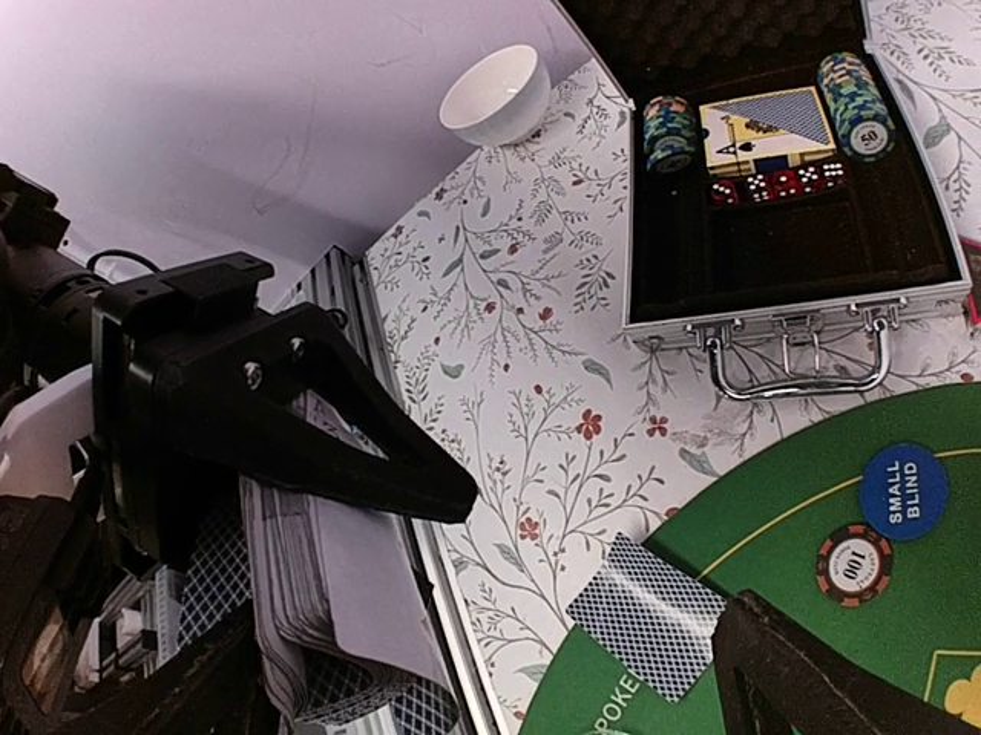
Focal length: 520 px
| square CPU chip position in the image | Not found. |
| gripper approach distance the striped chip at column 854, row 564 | 75 mm. |
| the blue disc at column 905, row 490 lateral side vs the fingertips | Right. |
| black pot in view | Nope. |
